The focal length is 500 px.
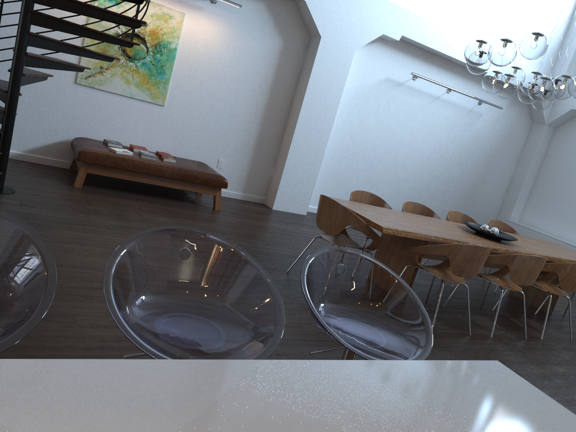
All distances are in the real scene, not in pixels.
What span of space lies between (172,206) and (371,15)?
3973 millimetres

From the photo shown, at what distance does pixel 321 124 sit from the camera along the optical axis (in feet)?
24.2

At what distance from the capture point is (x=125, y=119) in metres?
6.43

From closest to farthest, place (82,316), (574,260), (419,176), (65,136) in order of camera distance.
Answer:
(82,316) < (574,260) < (65,136) < (419,176)

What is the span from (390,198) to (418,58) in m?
2.37

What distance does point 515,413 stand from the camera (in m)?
1.33

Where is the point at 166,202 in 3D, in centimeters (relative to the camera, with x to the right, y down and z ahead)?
(-147, -16, 604)

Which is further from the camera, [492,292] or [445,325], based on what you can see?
[492,292]

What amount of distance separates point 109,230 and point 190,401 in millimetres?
3781

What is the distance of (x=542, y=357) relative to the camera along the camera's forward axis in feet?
14.6

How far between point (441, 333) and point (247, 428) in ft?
12.1

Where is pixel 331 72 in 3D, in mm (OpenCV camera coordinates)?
(619, -2061, 7181)

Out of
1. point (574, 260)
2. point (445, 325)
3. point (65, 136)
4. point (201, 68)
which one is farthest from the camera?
point (201, 68)

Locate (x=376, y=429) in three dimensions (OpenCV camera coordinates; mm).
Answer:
(191, 461, 1078)

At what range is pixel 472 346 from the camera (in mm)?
4224

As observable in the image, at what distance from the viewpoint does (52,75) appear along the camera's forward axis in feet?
17.8

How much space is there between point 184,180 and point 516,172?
698cm

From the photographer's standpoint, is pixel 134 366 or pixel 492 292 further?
pixel 492 292

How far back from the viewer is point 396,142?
8.46 meters

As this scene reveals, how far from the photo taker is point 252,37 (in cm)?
683

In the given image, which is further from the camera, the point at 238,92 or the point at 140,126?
the point at 238,92

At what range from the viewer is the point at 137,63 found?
6277 mm

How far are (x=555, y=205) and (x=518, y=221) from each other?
75cm
